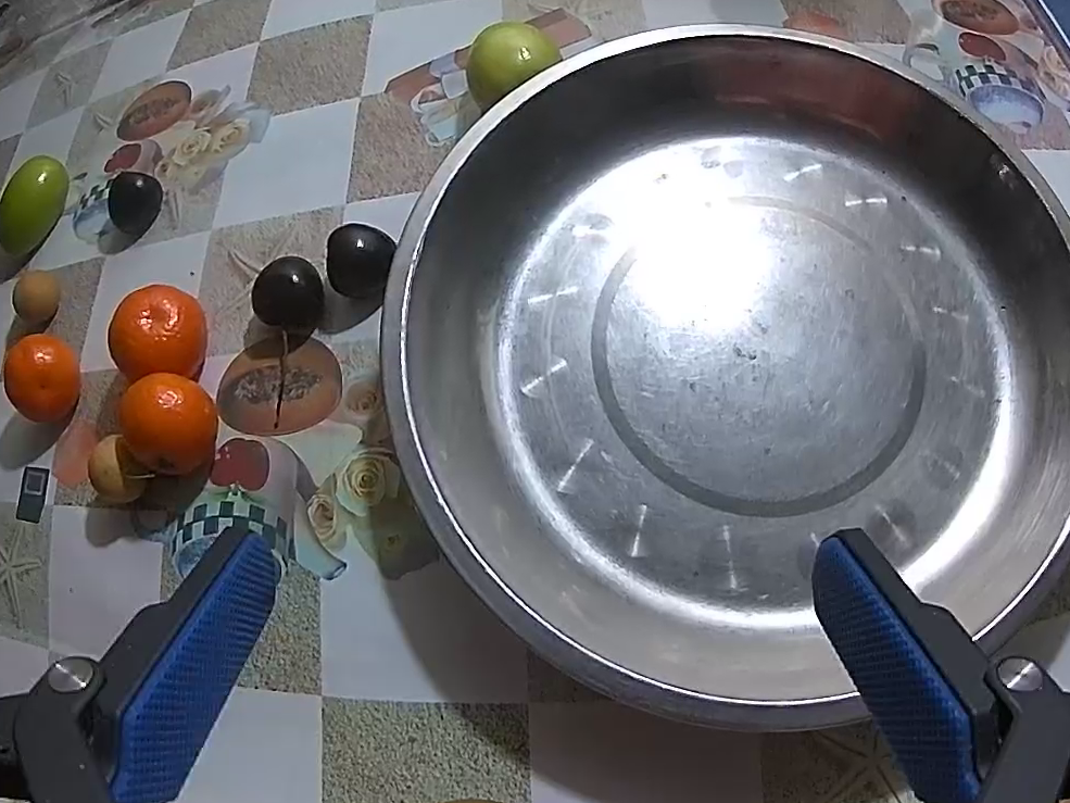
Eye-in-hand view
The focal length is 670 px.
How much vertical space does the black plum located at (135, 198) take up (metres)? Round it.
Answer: 0.02 m
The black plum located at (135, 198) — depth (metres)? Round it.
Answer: 0.26 m
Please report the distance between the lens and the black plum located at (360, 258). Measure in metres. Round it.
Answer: 0.23 m
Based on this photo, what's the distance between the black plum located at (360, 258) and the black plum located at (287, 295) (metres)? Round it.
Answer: 0.03 m
